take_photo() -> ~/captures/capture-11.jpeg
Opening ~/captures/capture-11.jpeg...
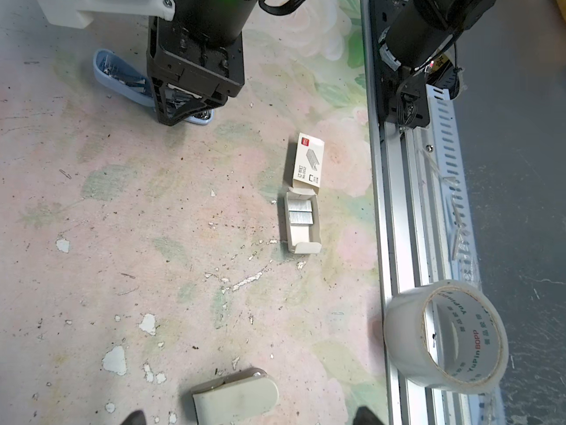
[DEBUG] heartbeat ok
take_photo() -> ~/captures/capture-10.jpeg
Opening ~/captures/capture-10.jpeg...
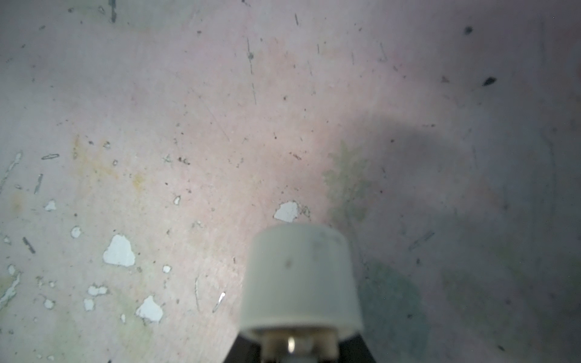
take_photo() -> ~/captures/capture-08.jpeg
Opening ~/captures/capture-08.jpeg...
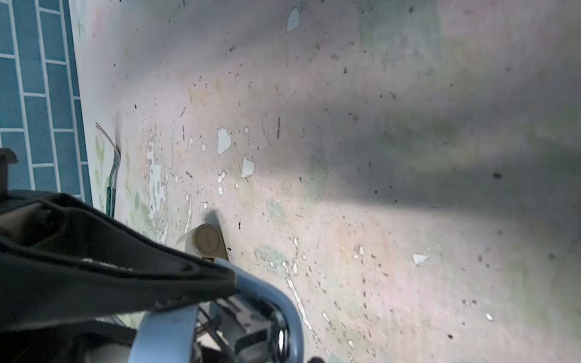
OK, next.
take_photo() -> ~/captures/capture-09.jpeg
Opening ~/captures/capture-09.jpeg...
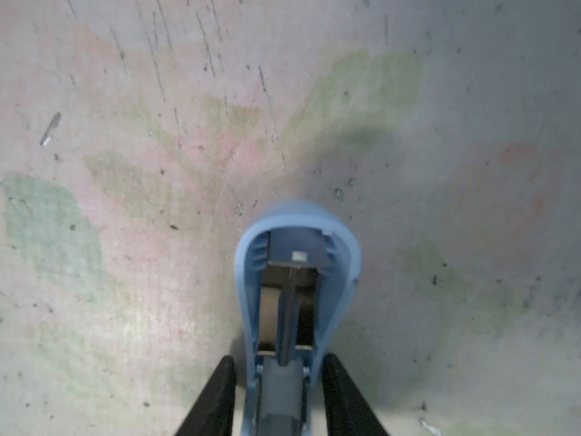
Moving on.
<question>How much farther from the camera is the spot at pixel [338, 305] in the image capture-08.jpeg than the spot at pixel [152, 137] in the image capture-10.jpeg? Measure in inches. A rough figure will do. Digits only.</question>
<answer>3</answer>
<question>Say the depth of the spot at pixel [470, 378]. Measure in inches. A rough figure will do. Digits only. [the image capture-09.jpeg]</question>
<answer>4</answer>
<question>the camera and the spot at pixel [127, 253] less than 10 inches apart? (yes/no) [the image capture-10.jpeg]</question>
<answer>Yes</answer>
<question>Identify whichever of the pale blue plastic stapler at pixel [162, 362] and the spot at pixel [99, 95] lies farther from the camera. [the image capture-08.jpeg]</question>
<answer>spot at pixel [99, 95]</answer>
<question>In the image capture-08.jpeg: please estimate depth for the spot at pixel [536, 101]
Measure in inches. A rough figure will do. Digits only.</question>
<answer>5</answer>
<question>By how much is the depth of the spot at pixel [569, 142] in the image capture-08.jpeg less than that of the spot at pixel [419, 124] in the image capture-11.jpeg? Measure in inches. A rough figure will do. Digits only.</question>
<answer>12</answer>
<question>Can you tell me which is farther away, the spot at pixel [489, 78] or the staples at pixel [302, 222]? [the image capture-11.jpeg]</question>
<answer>spot at pixel [489, 78]</answer>
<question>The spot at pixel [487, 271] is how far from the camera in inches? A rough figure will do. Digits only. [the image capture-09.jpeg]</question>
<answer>4</answer>
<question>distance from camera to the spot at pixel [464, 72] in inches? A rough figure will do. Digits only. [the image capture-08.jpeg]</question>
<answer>5</answer>
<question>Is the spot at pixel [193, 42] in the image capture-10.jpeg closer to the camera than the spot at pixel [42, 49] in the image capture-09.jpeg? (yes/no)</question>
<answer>No</answer>
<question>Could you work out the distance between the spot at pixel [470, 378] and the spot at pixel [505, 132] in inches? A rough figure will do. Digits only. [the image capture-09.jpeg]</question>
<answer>3</answer>
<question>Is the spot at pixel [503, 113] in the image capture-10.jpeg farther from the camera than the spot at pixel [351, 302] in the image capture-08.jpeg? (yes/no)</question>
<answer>No</answer>
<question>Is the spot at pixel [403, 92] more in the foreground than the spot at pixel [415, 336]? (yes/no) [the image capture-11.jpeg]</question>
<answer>No</answer>
